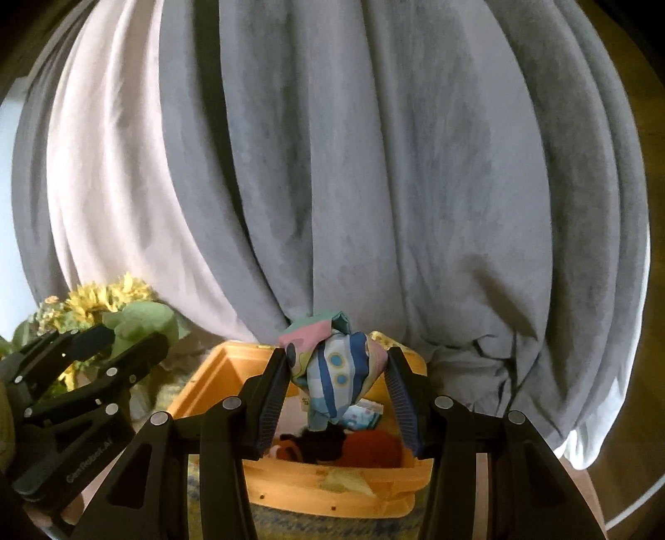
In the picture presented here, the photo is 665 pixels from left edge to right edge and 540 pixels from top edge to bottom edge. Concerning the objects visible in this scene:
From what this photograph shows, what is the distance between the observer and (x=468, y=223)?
0.783 ft

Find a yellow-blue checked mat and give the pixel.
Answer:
(291,523)

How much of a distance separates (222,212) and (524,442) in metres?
0.350

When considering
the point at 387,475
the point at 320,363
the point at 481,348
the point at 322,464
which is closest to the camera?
the point at 320,363

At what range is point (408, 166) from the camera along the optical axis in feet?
0.996

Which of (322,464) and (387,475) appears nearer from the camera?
(387,475)

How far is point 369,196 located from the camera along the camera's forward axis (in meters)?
0.265

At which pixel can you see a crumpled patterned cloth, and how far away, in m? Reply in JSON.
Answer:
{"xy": [332, 374], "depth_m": 0.093}

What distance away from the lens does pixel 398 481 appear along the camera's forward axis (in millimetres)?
161

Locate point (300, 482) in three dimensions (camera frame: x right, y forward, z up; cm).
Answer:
(-3.3, 18.1, -18.0)

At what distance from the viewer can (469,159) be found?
0.209m

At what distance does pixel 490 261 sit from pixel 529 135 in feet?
0.472

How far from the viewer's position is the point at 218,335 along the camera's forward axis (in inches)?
18.81

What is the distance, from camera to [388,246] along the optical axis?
29.4 cm

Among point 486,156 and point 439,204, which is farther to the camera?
point 439,204

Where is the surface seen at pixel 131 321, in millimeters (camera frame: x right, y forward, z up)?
(-135, 129, -24)

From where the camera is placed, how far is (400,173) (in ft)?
0.997

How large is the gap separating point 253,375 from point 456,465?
1.188 ft

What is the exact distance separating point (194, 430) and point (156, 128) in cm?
50.4
